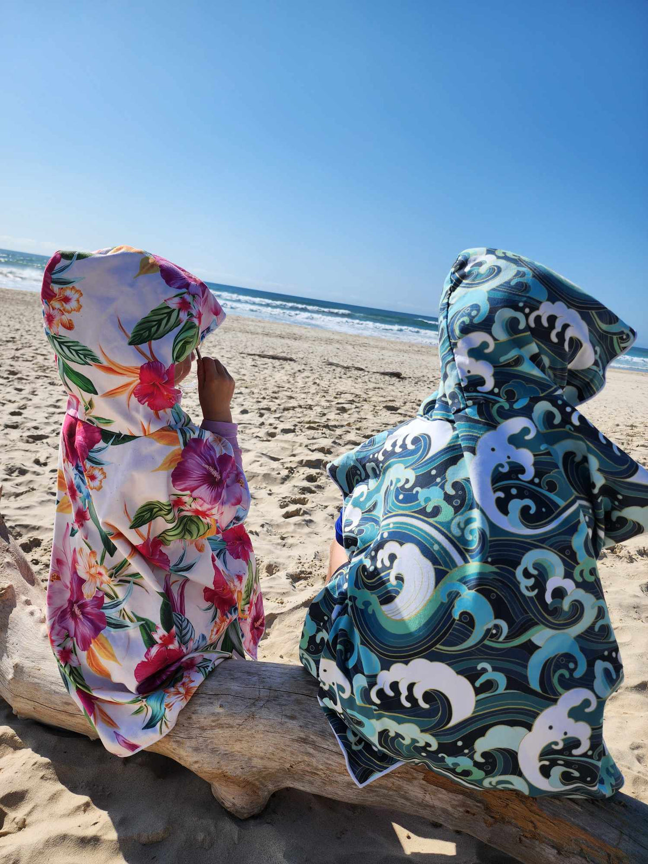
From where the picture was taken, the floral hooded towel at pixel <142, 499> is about 36.0 in away.
